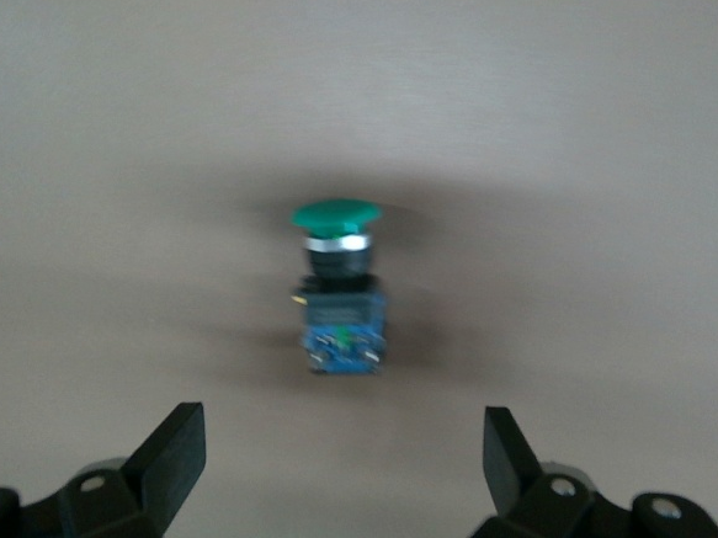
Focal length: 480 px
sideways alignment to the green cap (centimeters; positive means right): -1.0
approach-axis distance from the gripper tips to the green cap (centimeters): 5.1
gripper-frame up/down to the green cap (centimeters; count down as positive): -6.6
